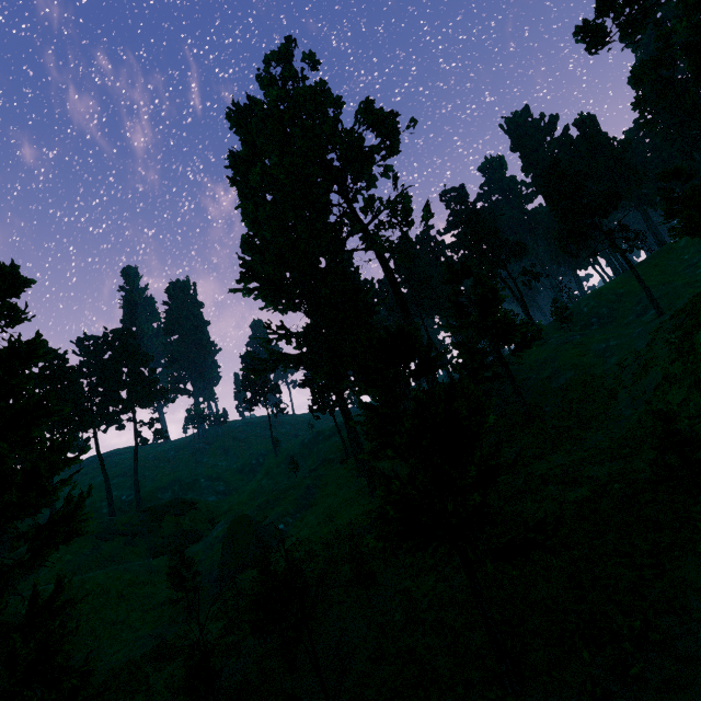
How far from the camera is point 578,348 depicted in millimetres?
38906

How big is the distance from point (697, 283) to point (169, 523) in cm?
8249

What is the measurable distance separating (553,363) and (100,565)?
61.3 meters

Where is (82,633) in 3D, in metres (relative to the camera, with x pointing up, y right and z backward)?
(-26.68, -25.24, -33.03)

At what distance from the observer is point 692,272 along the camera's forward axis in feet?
157

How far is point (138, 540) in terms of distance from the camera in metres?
51.9

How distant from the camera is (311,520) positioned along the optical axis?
39.0 meters

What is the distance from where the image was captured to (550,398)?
3284cm

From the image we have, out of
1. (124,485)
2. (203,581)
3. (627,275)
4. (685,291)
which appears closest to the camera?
(203,581)

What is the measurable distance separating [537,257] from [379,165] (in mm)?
48589

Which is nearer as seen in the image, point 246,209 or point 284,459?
point 246,209

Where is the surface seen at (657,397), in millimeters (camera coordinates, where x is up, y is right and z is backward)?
(-2864, 18901, -21562)

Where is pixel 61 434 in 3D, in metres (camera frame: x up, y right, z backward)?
(-12.80, -44.11, -53.56)

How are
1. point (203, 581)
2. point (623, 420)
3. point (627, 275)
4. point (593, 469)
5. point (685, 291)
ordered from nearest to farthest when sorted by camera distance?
1. point (593, 469)
2. point (623, 420)
3. point (203, 581)
4. point (685, 291)
5. point (627, 275)

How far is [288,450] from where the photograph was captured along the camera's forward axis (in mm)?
76312

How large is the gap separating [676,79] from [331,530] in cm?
5287

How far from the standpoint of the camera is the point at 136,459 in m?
66.5

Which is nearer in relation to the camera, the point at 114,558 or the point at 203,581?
the point at 203,581

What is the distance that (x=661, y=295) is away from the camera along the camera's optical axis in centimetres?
4712

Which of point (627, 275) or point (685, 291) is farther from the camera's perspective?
point (627, 275)

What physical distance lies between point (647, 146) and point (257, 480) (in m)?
106

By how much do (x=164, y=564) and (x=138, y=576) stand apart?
2901mm

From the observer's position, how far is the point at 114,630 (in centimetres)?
3281
